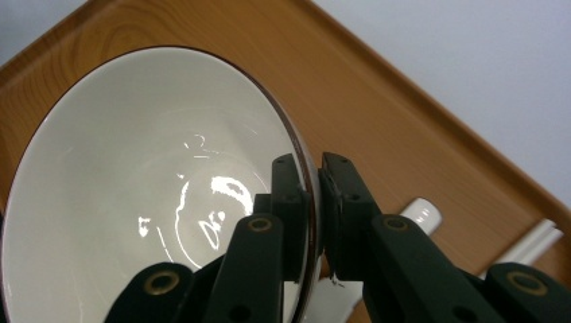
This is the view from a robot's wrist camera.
- Need the camera-distance difference: the bowl at pixel (154, 195) minus the point at (96, 120). Give it in cm.
- approx. 2.5 centimetres
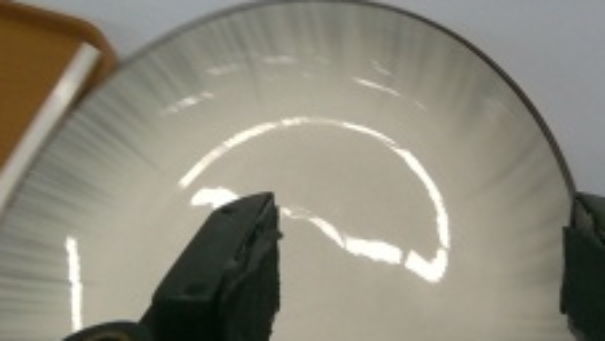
- Need the camera-distance difference: the point at (3, 91) minus the point at (403, 14). Give it in cm.
- approx. 8.8 centimetres
